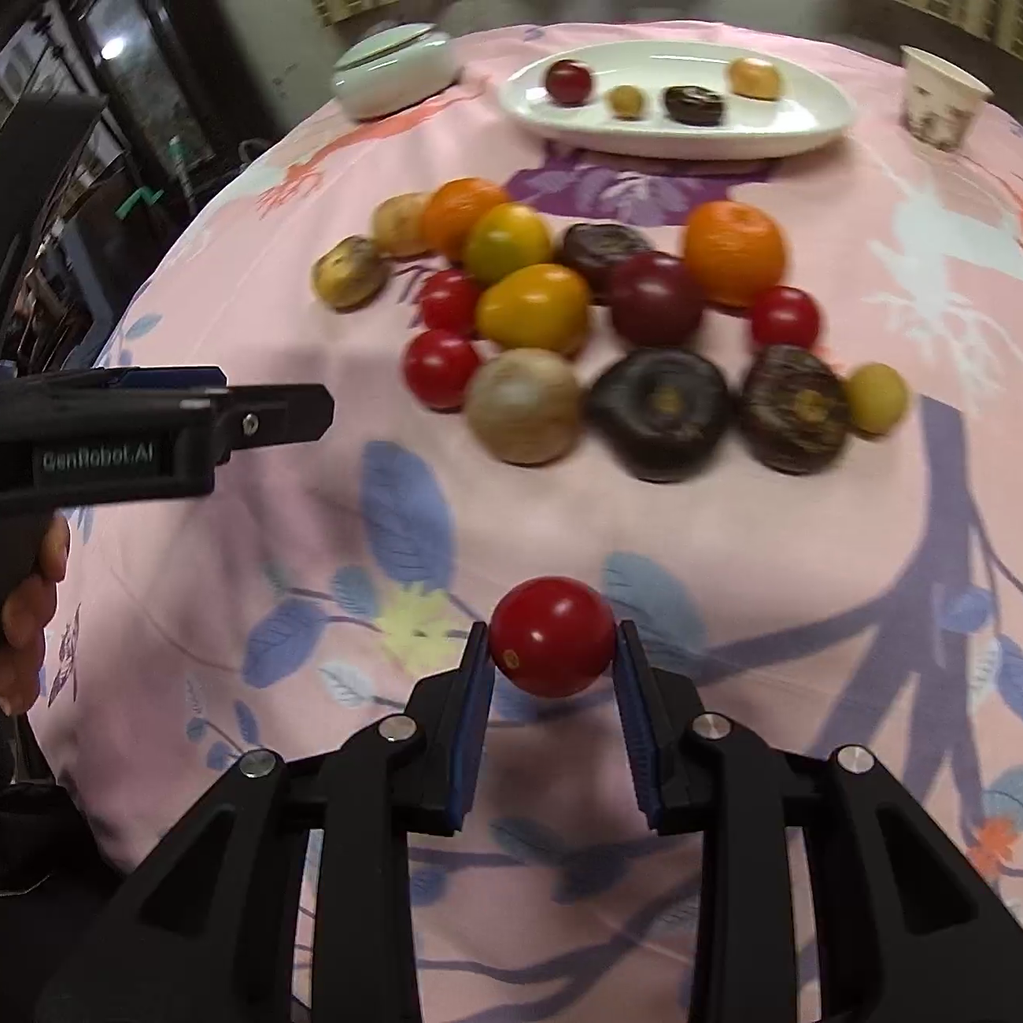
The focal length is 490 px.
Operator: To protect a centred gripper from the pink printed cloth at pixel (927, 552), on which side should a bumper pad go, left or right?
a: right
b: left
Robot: a
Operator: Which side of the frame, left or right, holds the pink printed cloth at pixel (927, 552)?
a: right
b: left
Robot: a
